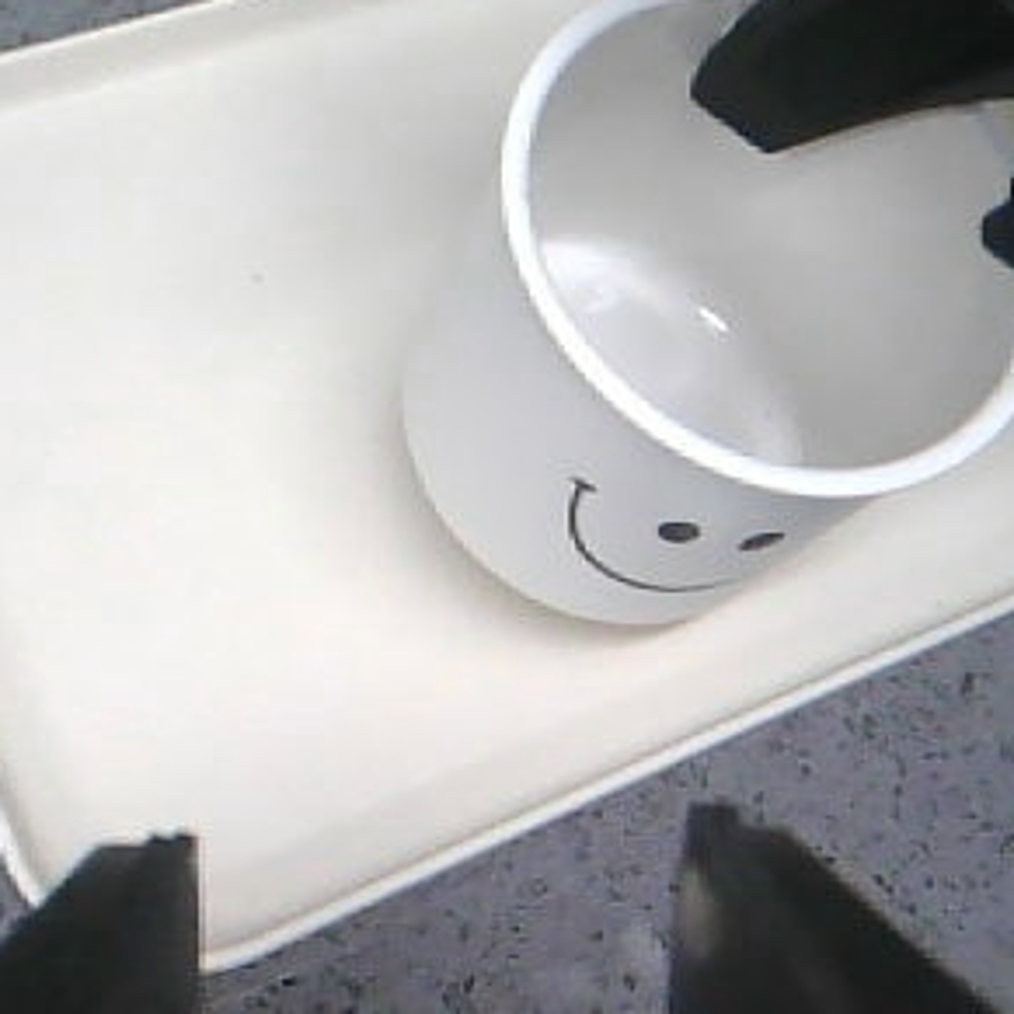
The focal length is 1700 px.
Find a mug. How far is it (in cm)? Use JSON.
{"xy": [702, 343], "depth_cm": 35.9}
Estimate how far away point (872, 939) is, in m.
0.099
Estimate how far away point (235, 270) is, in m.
0.390
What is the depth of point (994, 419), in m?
0.265
